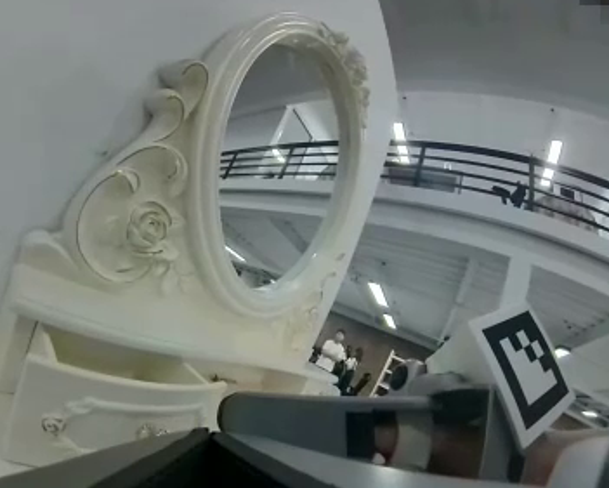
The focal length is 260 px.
Can you tell me whether the spot at (318,468) or the open drawer at (108,402) is closer to the camera? Answer skip if you can't see it. The spot at (318,468) sits closer.
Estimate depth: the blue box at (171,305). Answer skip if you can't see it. skip
